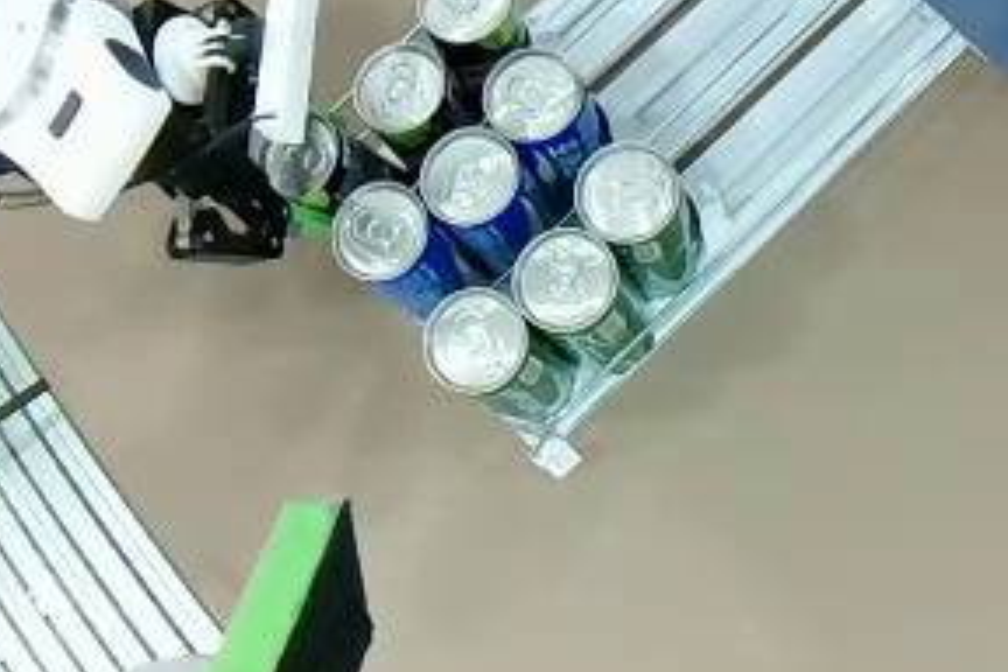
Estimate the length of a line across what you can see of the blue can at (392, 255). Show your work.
True span ≈ 4.4 cm
Endpoints: (368, 281), (429, 219)
Span in the image = √((429 - 368)² + (281 - 219)²) = 87 px
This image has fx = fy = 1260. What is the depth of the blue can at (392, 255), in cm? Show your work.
Depth = focal length × true span / span in the image = 1260 × 4.4 / 87 = 63.7 cm
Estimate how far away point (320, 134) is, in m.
0.654
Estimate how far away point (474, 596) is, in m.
0.703
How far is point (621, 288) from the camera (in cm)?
62.5
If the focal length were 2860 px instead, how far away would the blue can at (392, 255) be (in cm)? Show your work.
Depth = focal length × true span / span in the image = 2860 × 4.4 / 87 = 144.6 cm
